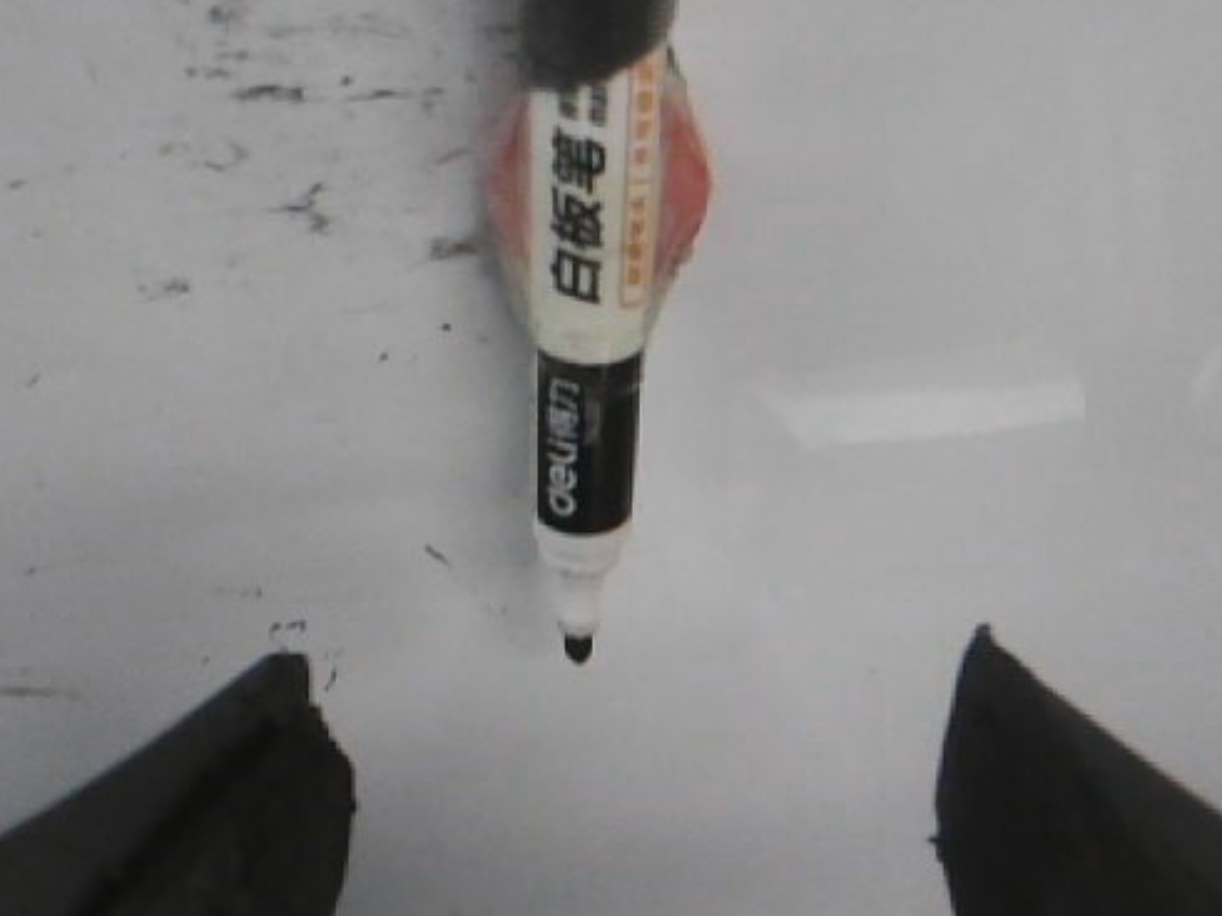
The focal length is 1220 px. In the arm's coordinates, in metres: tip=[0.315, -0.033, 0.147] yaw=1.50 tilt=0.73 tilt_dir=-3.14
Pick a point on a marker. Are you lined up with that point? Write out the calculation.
Marker: at (601, 168)
Where the gripper would land, going straight down: (664, 891)
Offset right in the image ≈ -0.006 m
Offset up in the image ≈ 0.073 m
Image right, in the arm's axes = (cos(yaw), sin(yaw)) = (cos(1.50), sin(1.50)) = (0.071, 0.997)
Image up, in the arm's axes = (-sin(yaw), cos(yaw)) = (-0.997, 0.071)
Move = offset right × image right + offset up × image up = -0.006 × (0.071, 0.997) + 0.073 × (-0.997, 0.071) = (-0.073, -0.001) m
Goal = tip + move = (0.315, -0.033) + (-0.073, -0.001) = (0.242, -0.034) m
Distance to move = √((-0.073)² + (-0.001)²) = 0.073 m
Lined up (within 0.02 m)? 0.073 ≥ 0.02, so no
